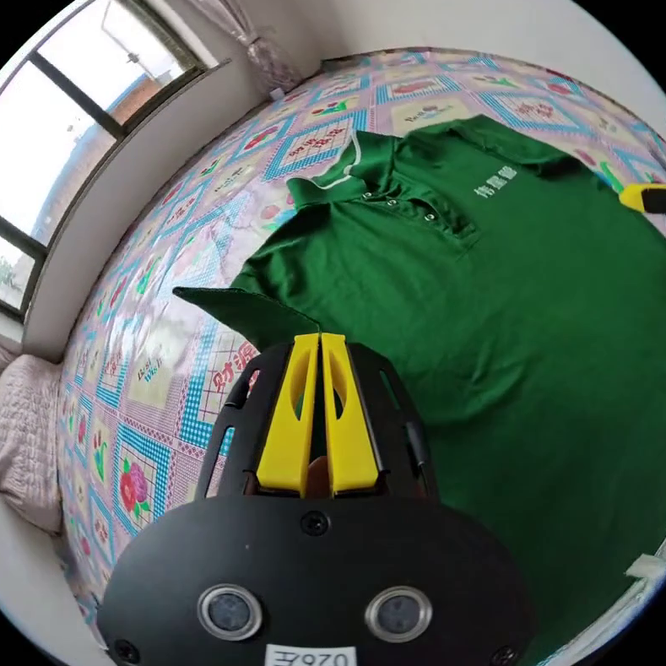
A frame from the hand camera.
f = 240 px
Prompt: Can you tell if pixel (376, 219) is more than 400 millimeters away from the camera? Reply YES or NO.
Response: NO.

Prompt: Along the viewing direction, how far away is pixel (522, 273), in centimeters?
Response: About 20 centimeters from the camera.

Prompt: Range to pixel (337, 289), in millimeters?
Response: That's 267 millimeters.

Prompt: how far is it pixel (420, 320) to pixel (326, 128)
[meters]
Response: ~0.58 meters

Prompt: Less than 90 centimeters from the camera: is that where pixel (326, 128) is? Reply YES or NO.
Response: YES.

